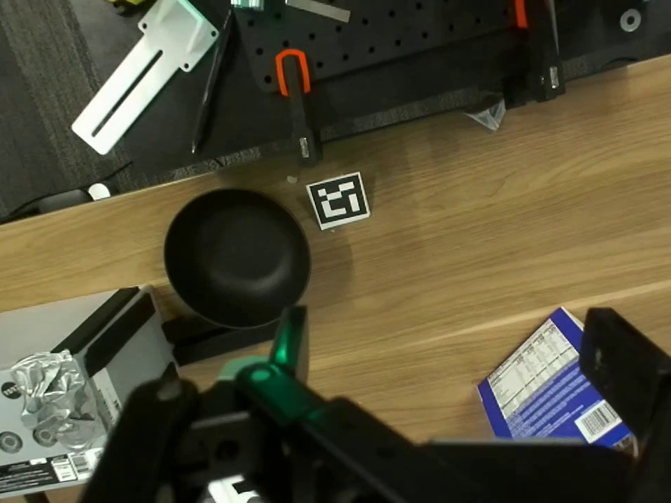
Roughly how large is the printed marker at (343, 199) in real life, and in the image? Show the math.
Actual span: about 6.7 cm
Opposite edges: (313, 208), (365, 194)
Span in the image = sqrt((365 - 313)^2 + (208 - 194)^2) = 54 px
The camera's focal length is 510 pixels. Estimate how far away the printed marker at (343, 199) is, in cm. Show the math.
Distance = focal length * actual span / span in the image = 510 * 6.7 / 54 = 63.3 cm
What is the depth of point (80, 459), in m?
0.515
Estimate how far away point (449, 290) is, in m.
0.681
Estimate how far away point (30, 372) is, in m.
0.489
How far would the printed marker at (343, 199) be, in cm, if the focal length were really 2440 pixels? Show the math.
Distance = focal length * actual span / span in the image = 2440 * 6.7 / 54 = 302.7 cm
